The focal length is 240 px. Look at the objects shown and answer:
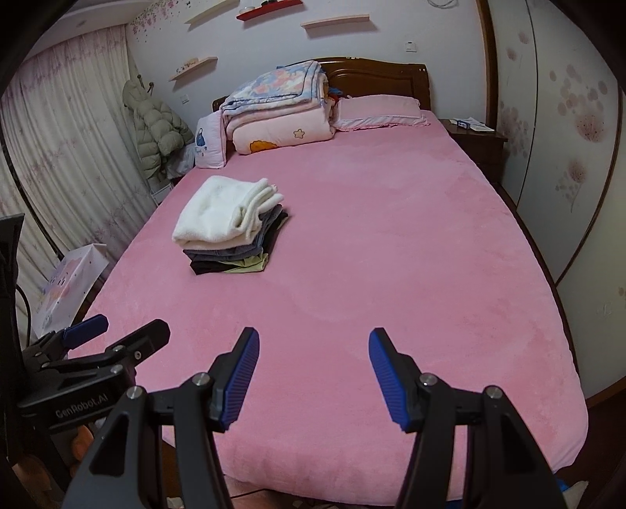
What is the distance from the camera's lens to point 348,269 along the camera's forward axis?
1.953 ft

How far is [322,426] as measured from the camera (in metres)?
0.366

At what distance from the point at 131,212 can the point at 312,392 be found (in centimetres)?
219.6

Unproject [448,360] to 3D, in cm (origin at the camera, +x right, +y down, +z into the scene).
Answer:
(26.2, 17.7, 38.6)

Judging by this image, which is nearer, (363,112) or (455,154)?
(455,154)

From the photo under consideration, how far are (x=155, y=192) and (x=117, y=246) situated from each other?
0.651 m

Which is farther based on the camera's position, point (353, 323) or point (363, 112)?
point (363, 112)

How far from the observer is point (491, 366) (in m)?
0.338

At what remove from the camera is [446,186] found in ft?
2.458

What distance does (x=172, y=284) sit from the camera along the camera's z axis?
706 mm

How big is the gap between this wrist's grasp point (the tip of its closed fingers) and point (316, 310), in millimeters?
411

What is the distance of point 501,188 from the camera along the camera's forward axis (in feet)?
4.767

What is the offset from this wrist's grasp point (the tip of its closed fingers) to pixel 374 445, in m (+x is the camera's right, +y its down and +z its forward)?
(0.104, 0.270, 0.193)

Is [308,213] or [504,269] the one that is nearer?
[504,269]

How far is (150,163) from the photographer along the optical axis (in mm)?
1518

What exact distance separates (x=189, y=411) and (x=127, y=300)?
3.052 ft

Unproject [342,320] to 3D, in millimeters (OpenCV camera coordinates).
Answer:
(63, 112, 506)

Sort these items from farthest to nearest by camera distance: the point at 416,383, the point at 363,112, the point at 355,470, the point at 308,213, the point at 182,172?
the point at 182,172
the point at 363,112
the point at 308,213
the point at 355,470
the point at 416,383

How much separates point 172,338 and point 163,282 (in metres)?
0.262

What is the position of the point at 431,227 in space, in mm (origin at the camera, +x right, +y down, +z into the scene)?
(341, -120, 629)

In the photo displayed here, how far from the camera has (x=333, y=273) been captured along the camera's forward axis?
0.597m

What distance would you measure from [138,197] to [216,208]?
1.745m

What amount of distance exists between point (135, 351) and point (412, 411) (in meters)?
0.153

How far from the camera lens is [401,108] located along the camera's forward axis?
124.1 centimetres

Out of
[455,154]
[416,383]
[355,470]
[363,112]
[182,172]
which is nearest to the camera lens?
[416,383]

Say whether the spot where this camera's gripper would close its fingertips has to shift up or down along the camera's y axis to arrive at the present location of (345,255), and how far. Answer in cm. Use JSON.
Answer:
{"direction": "up", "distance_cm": 7.3}

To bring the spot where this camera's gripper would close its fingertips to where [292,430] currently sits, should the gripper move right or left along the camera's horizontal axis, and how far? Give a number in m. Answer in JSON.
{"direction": "left", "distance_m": 0.041}
